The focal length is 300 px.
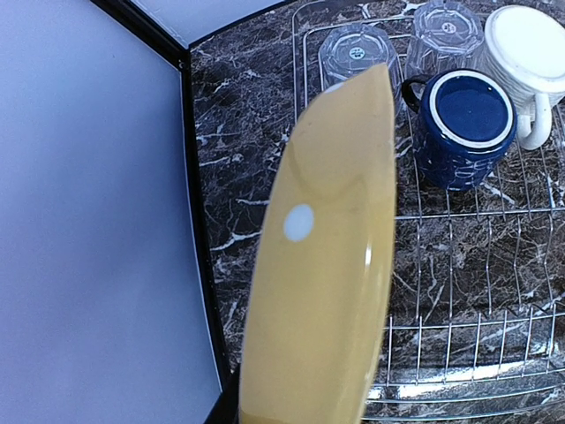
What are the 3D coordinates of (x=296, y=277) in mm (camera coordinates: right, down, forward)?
(4, 13, 61)

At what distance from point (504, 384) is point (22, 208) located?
514mm

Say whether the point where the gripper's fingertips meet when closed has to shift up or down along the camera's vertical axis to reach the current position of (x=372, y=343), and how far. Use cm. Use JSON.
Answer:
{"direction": "up", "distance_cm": 3.0}

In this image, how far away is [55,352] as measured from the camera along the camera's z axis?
198 millimetres

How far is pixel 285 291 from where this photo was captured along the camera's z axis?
6.1cm

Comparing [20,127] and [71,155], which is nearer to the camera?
[20,127]

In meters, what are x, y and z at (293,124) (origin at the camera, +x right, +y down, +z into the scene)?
(0.023, -0.111, 0.366)

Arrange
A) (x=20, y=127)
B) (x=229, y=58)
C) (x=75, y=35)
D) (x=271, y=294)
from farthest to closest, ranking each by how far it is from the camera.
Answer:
(x=229, y=58)
(x=75, y=35)
(x=20, y=127)
(x=271, y=294)

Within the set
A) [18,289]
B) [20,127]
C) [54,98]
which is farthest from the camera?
[54,98]

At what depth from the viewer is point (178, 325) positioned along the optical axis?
1.193ft

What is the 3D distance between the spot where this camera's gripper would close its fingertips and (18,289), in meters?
0.235

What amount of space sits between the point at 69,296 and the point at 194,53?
0.416m

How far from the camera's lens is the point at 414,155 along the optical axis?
10.97 inches

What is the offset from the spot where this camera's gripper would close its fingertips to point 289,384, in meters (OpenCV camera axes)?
(0.000, -0.020, -0.039)

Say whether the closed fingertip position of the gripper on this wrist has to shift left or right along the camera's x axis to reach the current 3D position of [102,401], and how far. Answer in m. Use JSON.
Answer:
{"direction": "left", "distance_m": 0.048}

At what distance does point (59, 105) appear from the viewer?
26.0cm

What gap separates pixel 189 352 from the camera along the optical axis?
1.197 ft

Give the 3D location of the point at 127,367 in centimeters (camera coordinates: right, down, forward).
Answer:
(-15.7, 16.4, 26.8)

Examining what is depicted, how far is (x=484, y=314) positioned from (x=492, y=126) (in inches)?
7.64

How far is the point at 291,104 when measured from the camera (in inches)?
14.62

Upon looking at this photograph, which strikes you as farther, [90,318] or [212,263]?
[212,263]

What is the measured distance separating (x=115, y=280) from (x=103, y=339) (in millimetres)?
66

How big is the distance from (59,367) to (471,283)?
1.334ft

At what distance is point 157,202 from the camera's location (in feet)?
1.289

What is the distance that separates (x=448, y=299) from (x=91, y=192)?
39.7 centimetres

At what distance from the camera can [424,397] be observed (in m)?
0.078

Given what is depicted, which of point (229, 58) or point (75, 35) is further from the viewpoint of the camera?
point (229, 58)
